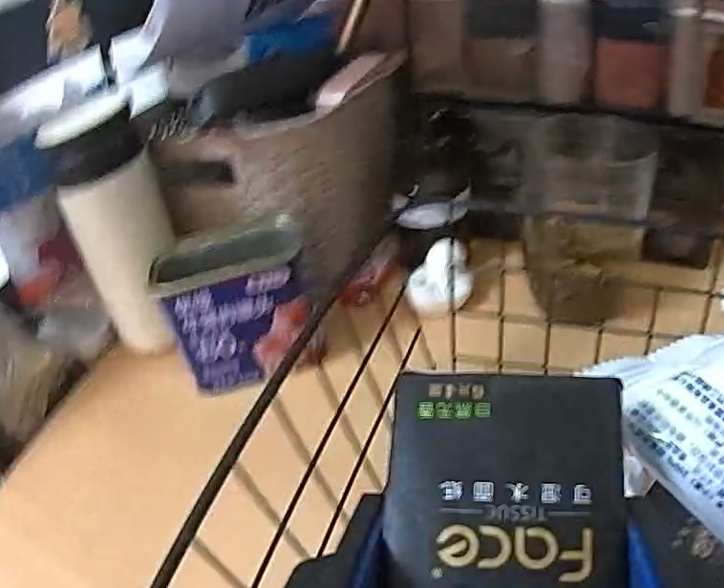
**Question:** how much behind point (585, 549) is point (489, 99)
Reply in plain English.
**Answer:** Roughly 30.9 cm.

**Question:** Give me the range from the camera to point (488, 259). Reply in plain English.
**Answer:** Around 43.8 cm.

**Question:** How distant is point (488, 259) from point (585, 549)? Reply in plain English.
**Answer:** My estimate is 35.9 cm.

